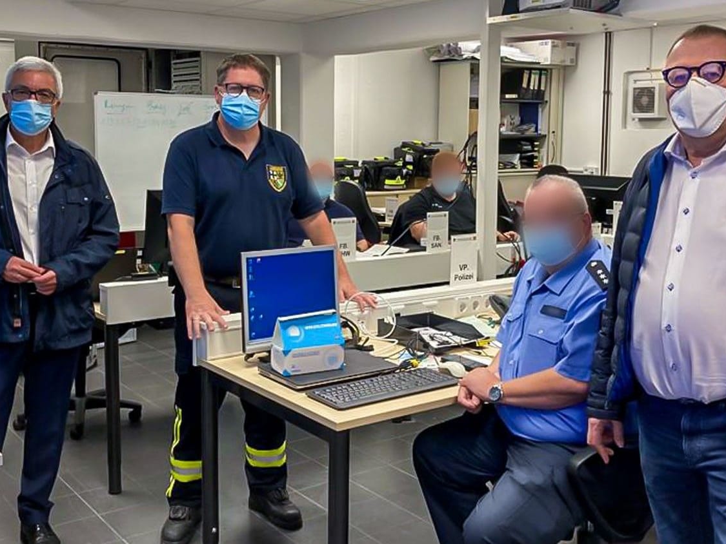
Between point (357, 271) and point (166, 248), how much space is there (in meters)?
0.90

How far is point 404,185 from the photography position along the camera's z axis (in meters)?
8.10

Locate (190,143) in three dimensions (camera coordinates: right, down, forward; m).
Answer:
(-0.56, -0.42, 2.86)

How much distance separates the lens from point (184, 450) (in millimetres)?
2984

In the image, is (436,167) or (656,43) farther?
(656,43)

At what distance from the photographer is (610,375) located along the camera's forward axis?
6.65 feet

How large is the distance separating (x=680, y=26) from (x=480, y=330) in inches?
211

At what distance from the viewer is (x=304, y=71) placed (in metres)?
6.54

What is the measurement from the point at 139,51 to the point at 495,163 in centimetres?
374

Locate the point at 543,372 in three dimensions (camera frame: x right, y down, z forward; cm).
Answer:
(47, 26, 225)

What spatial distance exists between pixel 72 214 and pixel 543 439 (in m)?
1.65

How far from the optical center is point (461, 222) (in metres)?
5.19

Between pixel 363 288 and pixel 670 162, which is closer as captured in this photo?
pixel 670 162

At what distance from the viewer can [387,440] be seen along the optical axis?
164 inches

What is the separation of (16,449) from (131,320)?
3.13 ft

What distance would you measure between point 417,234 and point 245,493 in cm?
206

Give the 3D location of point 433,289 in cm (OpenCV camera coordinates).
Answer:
(27, 7, 328)

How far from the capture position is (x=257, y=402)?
2517 mm

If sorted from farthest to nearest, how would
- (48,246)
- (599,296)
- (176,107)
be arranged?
(176,107)
(48,246)
(599,296)

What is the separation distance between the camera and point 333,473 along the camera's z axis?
2259 mm

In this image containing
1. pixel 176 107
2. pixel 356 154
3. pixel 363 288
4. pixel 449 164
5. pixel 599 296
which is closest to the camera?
pixel 599 296

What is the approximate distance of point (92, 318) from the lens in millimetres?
2969

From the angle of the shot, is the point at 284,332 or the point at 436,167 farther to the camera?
the point at 436,167
